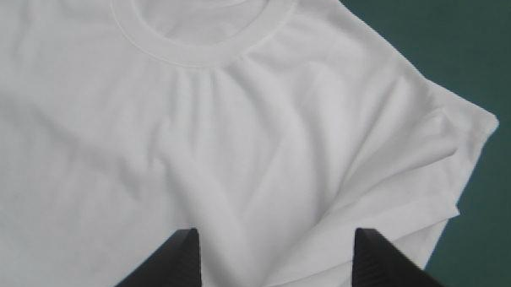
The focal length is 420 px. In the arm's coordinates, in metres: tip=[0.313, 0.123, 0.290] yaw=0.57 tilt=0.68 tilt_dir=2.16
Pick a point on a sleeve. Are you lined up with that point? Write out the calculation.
Sleeve: at (419, 137)
Spot straight below the gripper: (271, 276)
Error right in the picture ~ 0.120 m
Error up in the picture ~ 0.113 m
Picture right, in the arm's axes = (cos(yaw), sin(yaw)) = (cos(0.57), sin(0.57)) = (0.842, 0.540)
Picture up, in the arm's axes = (-sin(yaw), cos(yaw)) = (-0.540, 0.842)
Move = error right * picture right + error up * picture up = 0.120 * (0.842, 0.540) + 0.113 * (-0.540, 0.842) = (0.040, 0.160) m
Target = tip + move = (0.313, 0.123) + (0.040, 0.160) = (0.353, 0.283) m
Length of the move = sqrt(0.040**2 + 0.160**2) = 0.165 m
Lined up (within 0.02 m)? 0.165 >= 0.02, so no
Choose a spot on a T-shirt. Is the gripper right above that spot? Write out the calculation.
T-shirt: at (222, 101)
Spot straight below the gripper: (271, 276)
Error right in the picture ~ -0.044 m
Error up in the picture ~ 0.142 m
Picture right, in the arm's axes = (cos(yaw), sin(yaw)) = (cos(0.57), sin(0.57)) = (0.842, 0.540)
Picture up, in the arm's axes = (-sin(yaw), cos(yaw)) = (-0.540, 0.842)
Move = error right * picture right + error up * picture up = -0.044 * (0.842, 0.540) + 0.142 * (-0.540, 0.842) = (-0.114, 0.096) m
Target = tip + move = (0.313, 0.123) + (-0.114, 0.096) = (0.199, 0.219) m
Length of the move = sqrt((-0.114)**2 + 0.096**2) = 0.149 m
Lined up (within 0.02 m)? 0.149 >= 0.02, so no
